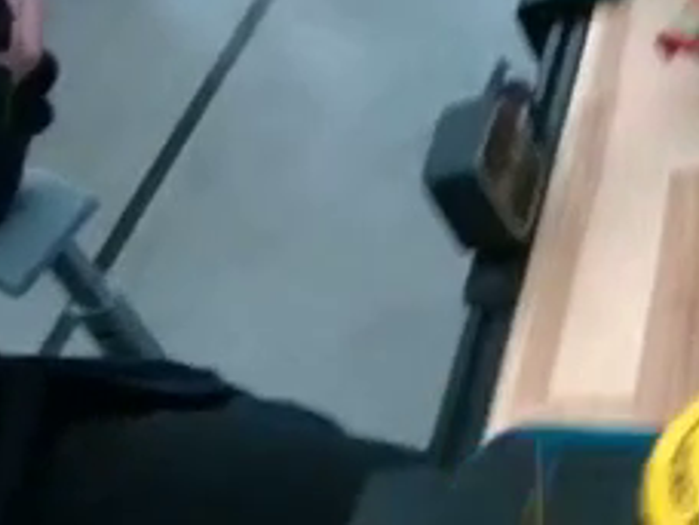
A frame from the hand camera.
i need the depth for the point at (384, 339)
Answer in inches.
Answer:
66.8
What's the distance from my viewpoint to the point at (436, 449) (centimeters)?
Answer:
36.1
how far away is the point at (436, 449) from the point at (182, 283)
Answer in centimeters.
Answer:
176.8
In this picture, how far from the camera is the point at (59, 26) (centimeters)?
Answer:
340.6
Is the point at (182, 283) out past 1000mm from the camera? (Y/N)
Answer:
Y
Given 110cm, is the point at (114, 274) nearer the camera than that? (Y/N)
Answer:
N
